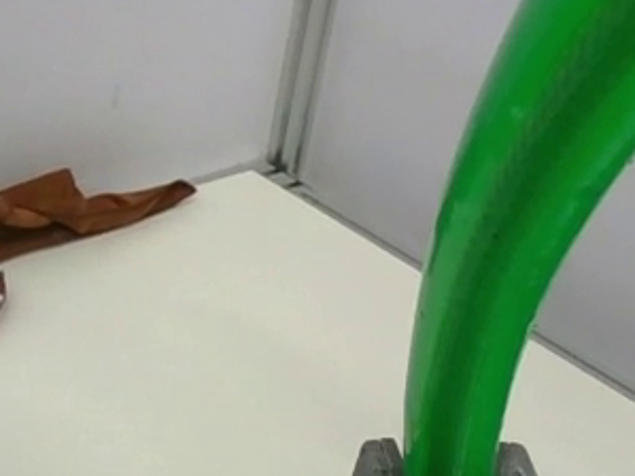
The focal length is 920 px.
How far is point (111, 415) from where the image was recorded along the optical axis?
60.7 centimetres

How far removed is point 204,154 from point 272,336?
0.276 m

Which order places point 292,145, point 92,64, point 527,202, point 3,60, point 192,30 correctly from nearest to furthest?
point 527,202, point 3,60, point 92,64, point 192,30, point 292,145

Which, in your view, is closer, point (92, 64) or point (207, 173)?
point (92, 64)

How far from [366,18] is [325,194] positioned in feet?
0.630

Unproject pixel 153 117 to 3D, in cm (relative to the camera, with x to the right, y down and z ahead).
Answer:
(-13.9, -10.3, 86.0)

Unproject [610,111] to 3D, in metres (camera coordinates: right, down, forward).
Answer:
(0.025, -0.011, 0.077)

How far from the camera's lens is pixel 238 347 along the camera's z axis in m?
0.691

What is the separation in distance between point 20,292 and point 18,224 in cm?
5.5

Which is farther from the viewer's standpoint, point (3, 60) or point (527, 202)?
point (3, 60)

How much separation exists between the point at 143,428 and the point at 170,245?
229 mm

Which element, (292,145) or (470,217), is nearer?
(470,217)

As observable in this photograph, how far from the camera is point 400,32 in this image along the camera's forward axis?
89.1 cm

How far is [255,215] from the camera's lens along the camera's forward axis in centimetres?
86.7

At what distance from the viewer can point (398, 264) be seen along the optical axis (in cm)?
84.6

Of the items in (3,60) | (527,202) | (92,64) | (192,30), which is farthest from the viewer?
(192,30)

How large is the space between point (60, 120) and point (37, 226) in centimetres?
9.8

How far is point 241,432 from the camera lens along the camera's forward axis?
0.613 metres

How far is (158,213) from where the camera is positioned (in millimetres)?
836

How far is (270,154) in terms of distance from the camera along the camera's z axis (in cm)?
100.4

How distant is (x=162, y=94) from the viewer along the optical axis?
33.67 inches

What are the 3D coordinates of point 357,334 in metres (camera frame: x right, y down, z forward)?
(0.034, 0.077, 0.734)

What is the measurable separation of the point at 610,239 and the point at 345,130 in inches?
12.00
